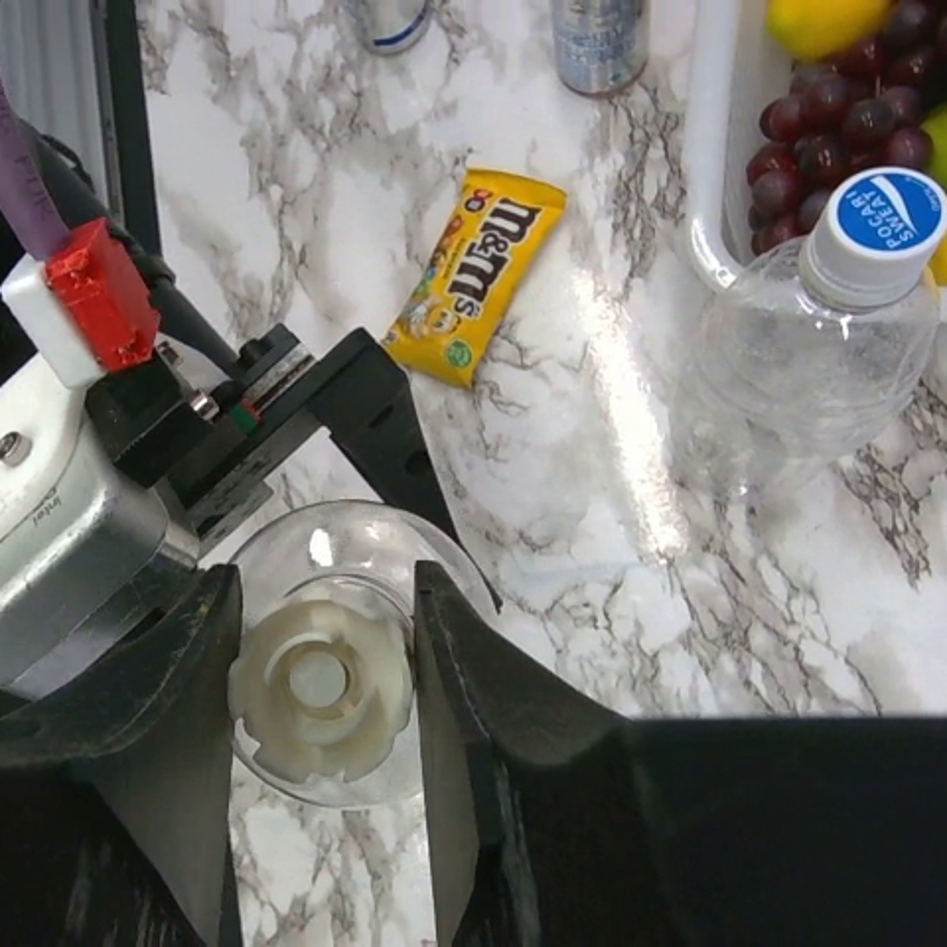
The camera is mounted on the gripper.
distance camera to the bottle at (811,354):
25 cm
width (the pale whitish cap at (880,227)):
3 cm
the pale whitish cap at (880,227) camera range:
20 cm
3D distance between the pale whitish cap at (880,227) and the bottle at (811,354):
5 cm
